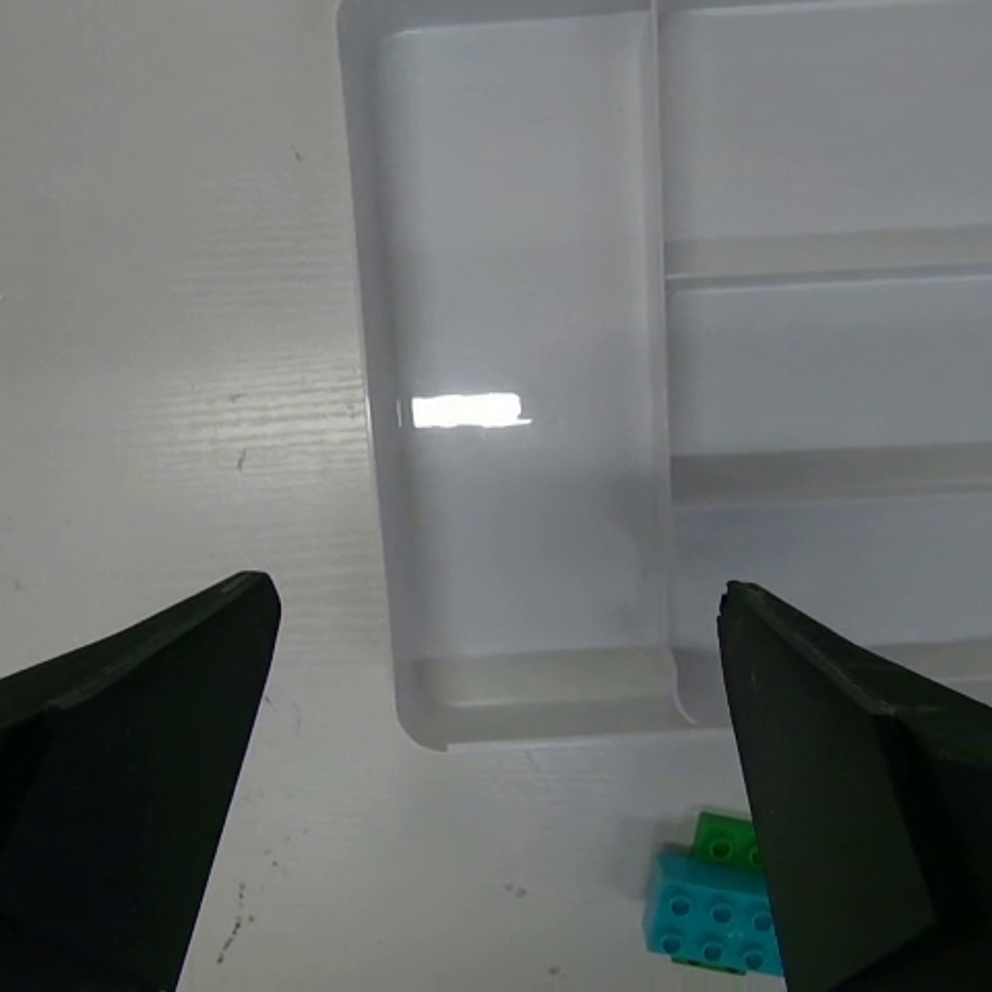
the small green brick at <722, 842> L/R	Right
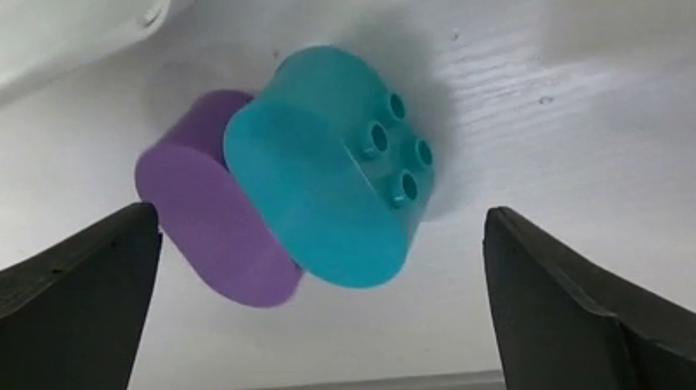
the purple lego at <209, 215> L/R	Left
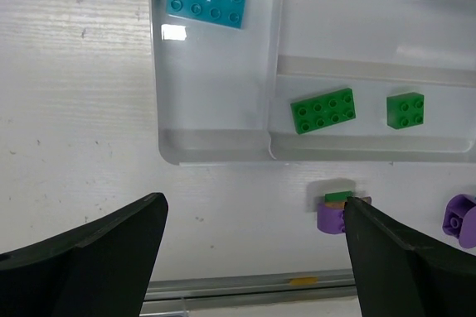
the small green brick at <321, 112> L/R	Right
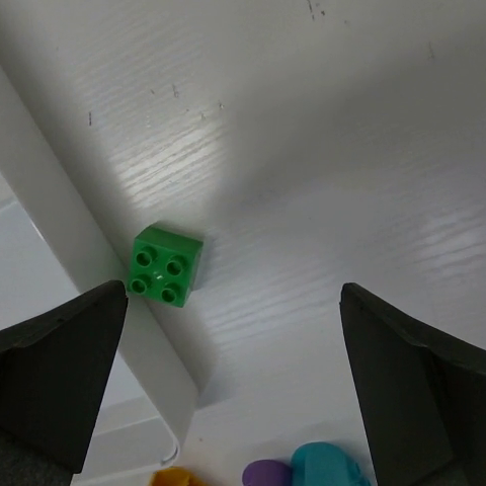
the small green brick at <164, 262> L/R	Left
